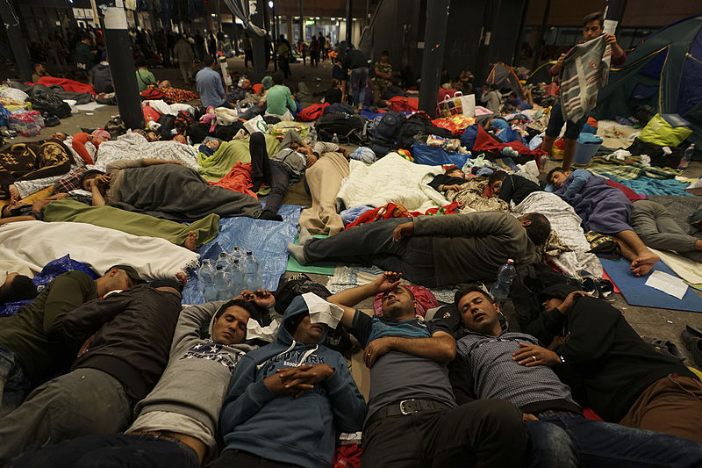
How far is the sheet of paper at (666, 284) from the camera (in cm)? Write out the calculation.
Opposite edges: (648, 276), (686, 292)
True span ≈ 36.7 cm
Span in the image = √((686 - 648)² + (292 - 276)²) = 41 px
Focal length ≈ 360 px
Depth = focal length · true span / span in the image = 360 · 36.7 / 41 = 322.2 cm
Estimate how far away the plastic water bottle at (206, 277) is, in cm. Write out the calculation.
Opposite edges: (206, 259), (207, 301)
True span ≈ 36.3 cm
Span in the image = √((207 - 206)² + (301 - 259)²) = 42 px
Depth = focal length · true span / span in the image = 360 · 36.3 / 42 = 311.1 cm
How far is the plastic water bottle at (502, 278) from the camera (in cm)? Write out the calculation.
Opposite edges: (511, 258), (497, 301)
True span ≈ 38.3 cm
Span in the image = √((511 - 497)² + (301 - 258)²) = 45 px
Depth = focal length · true span / span in the image = 360 · 38.3 / 45 = 306.4 cm
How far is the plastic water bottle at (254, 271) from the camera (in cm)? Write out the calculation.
Opposite edges: (251, 251), (253, 291)
True span ≈ 34.7 cm
Span in the image = √((253 - 251)² + (291 - 251)²) = 40 px
Depth = focal length · true span / span in the image = 360 · 34.7 / 40 = 312.3 cm
